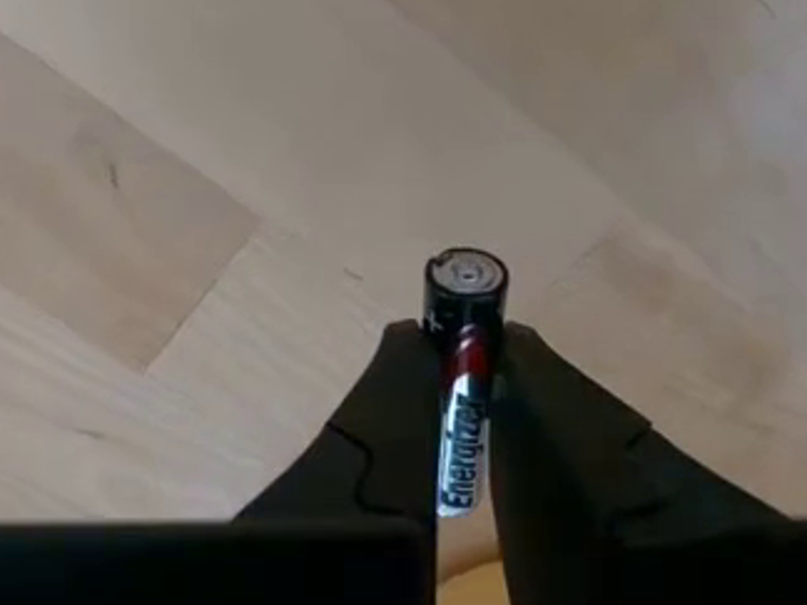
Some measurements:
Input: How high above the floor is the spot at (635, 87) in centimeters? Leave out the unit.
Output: 0.0
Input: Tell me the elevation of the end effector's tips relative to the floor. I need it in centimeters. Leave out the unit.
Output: 4.6
